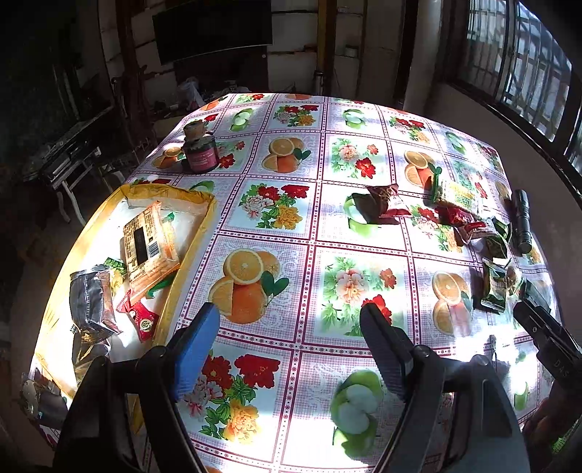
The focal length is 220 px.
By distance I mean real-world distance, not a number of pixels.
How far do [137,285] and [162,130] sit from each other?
7.924ft

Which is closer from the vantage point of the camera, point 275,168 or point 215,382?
point 215,382

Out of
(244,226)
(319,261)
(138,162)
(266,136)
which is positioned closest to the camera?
(319,261)

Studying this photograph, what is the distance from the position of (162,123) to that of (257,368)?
8.167 ft

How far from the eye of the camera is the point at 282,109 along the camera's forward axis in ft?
1.415

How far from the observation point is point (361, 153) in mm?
356

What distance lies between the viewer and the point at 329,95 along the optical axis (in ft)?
5.866

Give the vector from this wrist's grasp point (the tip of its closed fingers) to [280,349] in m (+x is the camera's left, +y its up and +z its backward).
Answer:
(0.008, -0.062, -0.063)

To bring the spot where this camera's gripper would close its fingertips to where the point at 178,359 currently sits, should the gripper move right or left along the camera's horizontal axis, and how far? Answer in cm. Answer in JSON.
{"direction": "left", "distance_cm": 4.2}

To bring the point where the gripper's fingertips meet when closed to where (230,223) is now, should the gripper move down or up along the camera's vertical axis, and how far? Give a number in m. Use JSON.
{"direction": "up", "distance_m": 0.063}

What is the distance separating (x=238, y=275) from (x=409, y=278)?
0.198 meters

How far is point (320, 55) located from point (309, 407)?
2.397 meters

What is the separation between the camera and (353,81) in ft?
5.442

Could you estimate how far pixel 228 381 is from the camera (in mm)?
173

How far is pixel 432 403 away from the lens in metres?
0.045

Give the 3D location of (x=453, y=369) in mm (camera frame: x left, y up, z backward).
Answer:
(-60, -46, -56)

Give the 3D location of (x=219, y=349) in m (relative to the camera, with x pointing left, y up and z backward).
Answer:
(0.068, -0.101, -0.191)

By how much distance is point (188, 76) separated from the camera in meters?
1.758

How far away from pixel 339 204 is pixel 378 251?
0.088m

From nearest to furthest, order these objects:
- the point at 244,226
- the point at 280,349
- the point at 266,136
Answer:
the point at 280,349 → the point at 244,226 → the point at 266,136

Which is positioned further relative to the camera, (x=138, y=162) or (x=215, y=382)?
(x=138, y=162)

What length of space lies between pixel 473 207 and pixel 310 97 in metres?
0.431

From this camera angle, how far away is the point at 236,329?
0.672ft

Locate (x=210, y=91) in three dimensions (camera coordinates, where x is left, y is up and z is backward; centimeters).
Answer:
(83.3, 159.4, -181.5)

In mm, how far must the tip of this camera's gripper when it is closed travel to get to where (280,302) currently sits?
96

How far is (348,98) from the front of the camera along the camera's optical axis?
5.936 ft

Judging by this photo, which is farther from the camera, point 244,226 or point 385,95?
point 385,95
